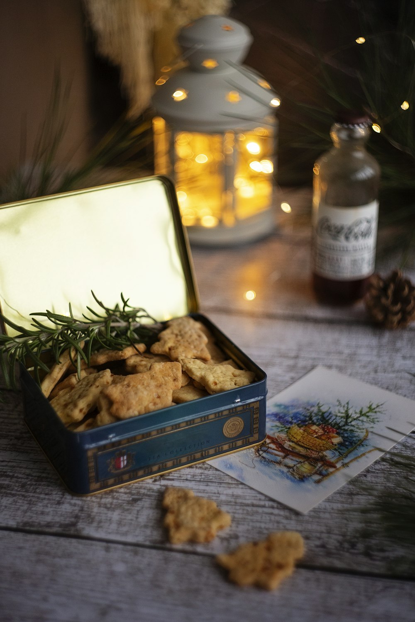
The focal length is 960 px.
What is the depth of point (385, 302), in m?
0.931
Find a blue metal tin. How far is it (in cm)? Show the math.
Position in the image: (151, 433)
Edge pixels: (45, 452), (265, 409)
Span in pixels = sqrt((265 - 45)^2 + (452 - 409)^2) = 224 px
Physical span ≈ 17.0 cm
Depth = focal length * physical span / span in pixels = 960 * 17.0 / 224 = 72.9 cm
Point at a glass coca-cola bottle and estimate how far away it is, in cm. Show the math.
Position in the image: (345, 212)
Edge pixels: (340, 303), (351, 113)
Span in pixels = sqrt((351 - 340)^2 + (303 - 113)^2) = 190 px
Physical span ≈ 18.8 cm
Depth = focal length * physical span / span in pixels = 960 * 18.8 / 190 = 95.0 cm
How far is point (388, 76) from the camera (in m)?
1.039
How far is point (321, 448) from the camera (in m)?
0.771
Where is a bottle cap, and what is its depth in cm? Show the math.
Position in the image: (352, 118)
Edge pixels: (335, 117), (371, 120)
Span in pixels = sqrt((371 - 335)^2 + (120 - 117)^2) = 36 px
Physical span ≈ 3.4 cm
Depth = focal length * physical span / span in pixels = 960 * 3.4 / 36 = 90.7 cm
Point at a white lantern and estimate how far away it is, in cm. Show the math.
Position in the image: (218, 134)
Edge pixels: (205, 17), (228, 242)
Span in pixels = sqrt((228 - 205)^2 + (242 - 17)^2) = 226 px
Physical span ≈ 24.4 cm
Depth = focal length * physical span / span in pixels = 960 * 24.4 / 226 = 103.6 cm
